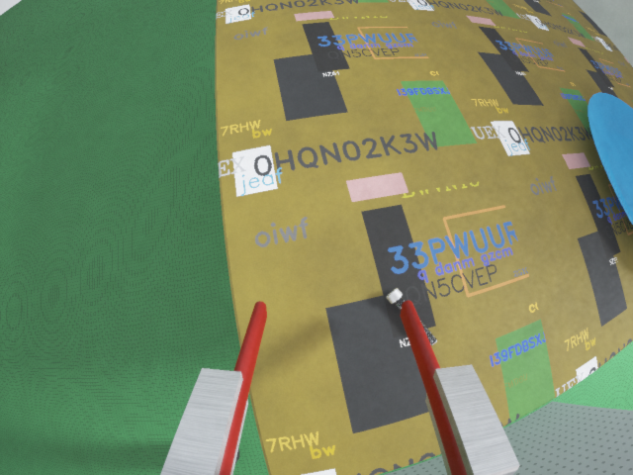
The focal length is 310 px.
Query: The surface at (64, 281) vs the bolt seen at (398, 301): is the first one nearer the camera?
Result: no
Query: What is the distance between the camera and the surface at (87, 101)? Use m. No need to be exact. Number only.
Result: 1.15
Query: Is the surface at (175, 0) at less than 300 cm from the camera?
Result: yes
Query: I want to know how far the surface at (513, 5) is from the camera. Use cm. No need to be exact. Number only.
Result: 34
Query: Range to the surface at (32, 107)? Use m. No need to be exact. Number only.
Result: 1.17
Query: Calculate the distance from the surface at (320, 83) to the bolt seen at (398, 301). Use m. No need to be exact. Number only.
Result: 0.19
